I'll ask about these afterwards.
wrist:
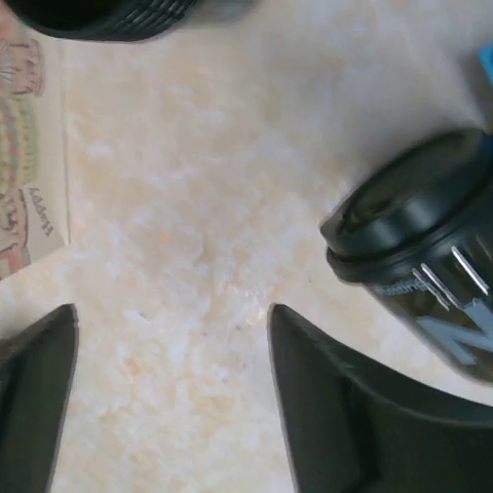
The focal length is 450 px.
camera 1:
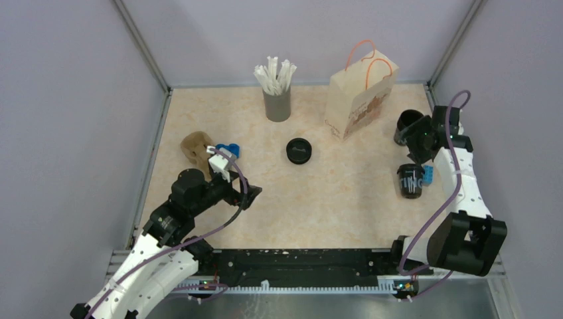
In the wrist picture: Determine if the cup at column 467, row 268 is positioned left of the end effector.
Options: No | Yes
No
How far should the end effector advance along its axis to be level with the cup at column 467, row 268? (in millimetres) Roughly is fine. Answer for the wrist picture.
21 mm
